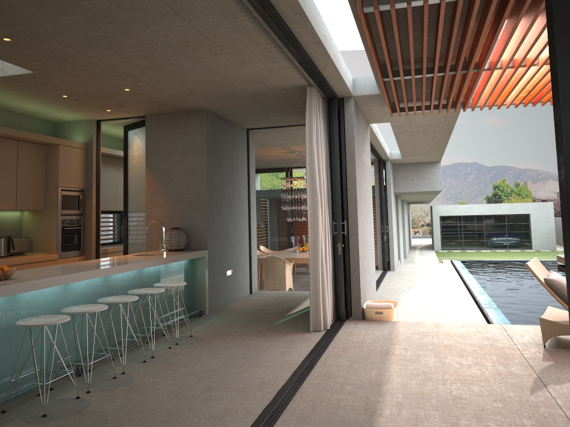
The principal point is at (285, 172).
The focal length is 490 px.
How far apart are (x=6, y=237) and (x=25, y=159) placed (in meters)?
1.07

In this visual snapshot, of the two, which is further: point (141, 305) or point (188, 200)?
point (188, 200)

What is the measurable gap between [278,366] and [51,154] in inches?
187

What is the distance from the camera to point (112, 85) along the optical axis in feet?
19.2

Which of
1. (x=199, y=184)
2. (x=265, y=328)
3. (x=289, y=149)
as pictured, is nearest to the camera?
(x=265, y=328)

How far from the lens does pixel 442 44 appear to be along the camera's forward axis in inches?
185

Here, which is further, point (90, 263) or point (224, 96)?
point (224, 96)

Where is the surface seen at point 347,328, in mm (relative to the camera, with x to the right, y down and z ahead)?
(755, 1890, 5930)

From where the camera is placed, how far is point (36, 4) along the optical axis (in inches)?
142

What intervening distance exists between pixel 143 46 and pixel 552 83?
345 centimetres

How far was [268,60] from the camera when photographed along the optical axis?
506cm

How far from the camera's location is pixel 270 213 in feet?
53.3

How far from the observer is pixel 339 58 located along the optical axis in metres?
5.59

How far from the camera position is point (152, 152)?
740 centimetres

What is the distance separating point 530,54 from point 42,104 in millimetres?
5999

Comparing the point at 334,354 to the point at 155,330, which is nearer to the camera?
the point at 334,354

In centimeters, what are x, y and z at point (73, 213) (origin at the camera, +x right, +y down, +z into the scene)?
(-317, 62, 737)

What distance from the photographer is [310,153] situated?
235 inches

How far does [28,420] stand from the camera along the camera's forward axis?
3389 millimetres

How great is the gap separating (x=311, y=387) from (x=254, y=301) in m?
4.09

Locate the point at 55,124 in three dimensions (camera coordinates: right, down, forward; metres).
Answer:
(-3.69, -0.77, 7.91)

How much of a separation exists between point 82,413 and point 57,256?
3967 mm

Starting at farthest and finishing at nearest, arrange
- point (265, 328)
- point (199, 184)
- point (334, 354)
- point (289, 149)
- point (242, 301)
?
1. point (289, 149)
2. point (242, 301)
3. point (199, 184)
4. point (265, 328)
5. point (334, 354)
